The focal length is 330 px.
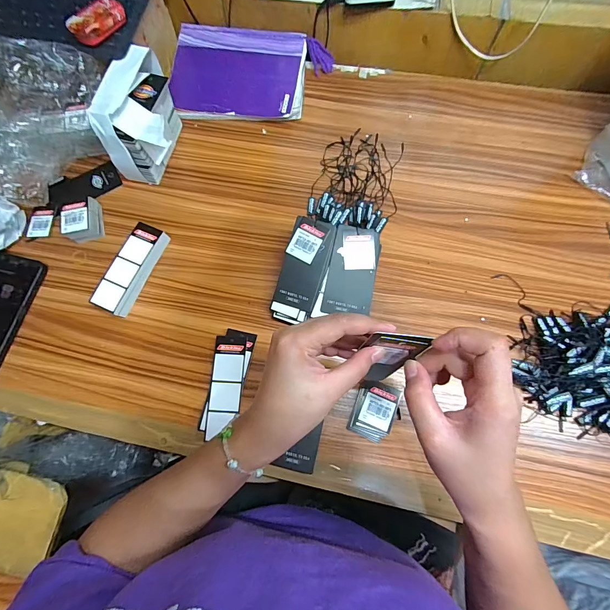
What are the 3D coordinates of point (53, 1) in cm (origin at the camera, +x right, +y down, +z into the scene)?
(-33.7, -40.6, 43.9)

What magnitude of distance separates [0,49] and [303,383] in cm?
47.0

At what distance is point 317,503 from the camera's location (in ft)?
1.42

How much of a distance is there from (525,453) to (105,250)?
22.96 inches

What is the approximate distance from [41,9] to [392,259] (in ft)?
1.86

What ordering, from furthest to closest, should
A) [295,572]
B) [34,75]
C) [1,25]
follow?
[1,25] > [34,75] > [295,572]

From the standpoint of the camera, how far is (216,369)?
38.5 centimetres

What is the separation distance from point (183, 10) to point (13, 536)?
2.428 ft

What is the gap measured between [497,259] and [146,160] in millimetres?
484

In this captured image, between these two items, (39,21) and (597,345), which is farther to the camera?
(39,21)

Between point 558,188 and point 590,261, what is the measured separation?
109 millimetres

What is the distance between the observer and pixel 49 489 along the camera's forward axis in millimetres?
361

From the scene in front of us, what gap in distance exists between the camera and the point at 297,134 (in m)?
0.50

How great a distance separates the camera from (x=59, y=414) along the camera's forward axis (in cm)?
39.2

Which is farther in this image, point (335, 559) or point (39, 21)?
point (39, 21)

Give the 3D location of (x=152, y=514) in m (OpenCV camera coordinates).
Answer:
(-0.121, 0.166, 0.258)

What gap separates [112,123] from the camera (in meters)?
0.39

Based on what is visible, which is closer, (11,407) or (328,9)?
(11,407)

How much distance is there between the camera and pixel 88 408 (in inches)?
15.42

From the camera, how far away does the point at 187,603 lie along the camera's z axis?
19.5cm

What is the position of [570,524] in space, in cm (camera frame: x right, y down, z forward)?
(27.8, 22.9, 34.6)

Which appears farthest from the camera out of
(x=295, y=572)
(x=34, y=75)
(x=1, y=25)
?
(x=1, y=25)

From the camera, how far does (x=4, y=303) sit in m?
0.42
